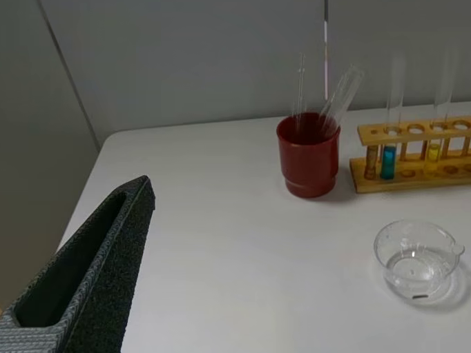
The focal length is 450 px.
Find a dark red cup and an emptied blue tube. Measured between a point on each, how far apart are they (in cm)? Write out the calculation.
Dark red cup: at (307, 148), depth ≈ 53.7 cm
Emptied blue tube: at (387, 172), depth ≈ 58.6 cm
Offset in the image plane ≈ 10.9 cm
Depth offset = 58.6 - 53.7 = 4.9 cm
Distance = sqrt(offset in the image plane^2 + depth offset^2) = sqrt(10.9^2 + 4.9^2) = 12.0 cm
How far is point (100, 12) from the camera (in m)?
0.641
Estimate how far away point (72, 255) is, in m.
0.089
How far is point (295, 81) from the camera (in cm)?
73.0
